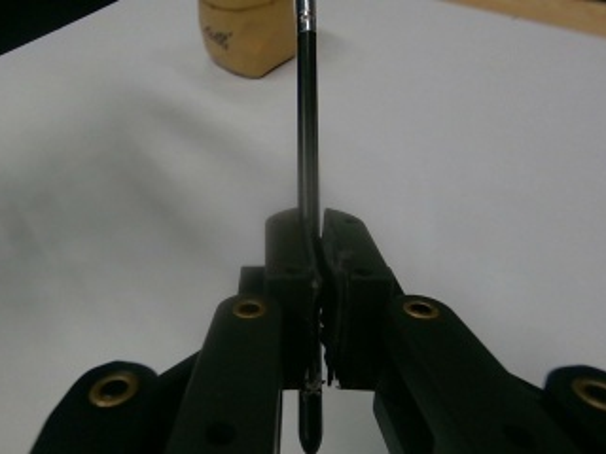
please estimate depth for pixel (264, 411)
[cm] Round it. Around 5 cm
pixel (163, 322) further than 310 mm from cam No
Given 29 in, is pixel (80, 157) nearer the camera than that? Yes
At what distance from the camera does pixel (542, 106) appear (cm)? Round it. Around 28 cm
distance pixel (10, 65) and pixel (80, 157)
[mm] Around 209 mm
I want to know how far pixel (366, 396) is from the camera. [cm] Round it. Around 18 cm
